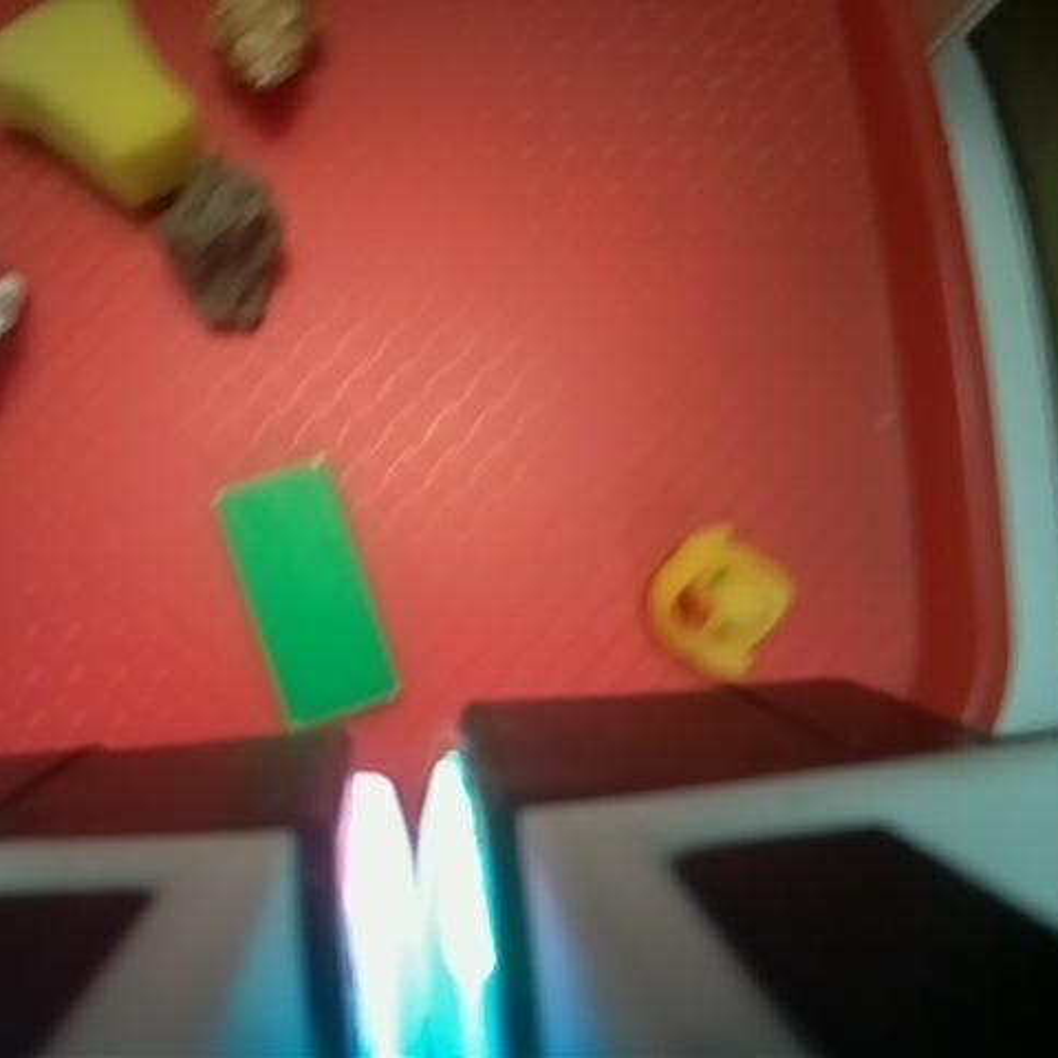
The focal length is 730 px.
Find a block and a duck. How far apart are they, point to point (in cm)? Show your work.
Block: pixel (307, 594), depth ≈ 18.1 cm
Duck: pixel (719, 602), depth ≈ 18.7 cm
Offset across the image ≈ 10.6 cm
Depth offset = 18.7 - 18.1 = 0.6 cm
Straight-line distance = √(offset across the image² + depth offset²) = √(10.6² + 0.6²) = 10.6 cm
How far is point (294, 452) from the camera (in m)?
0.195
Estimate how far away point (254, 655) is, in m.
0.192
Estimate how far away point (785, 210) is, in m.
0.205
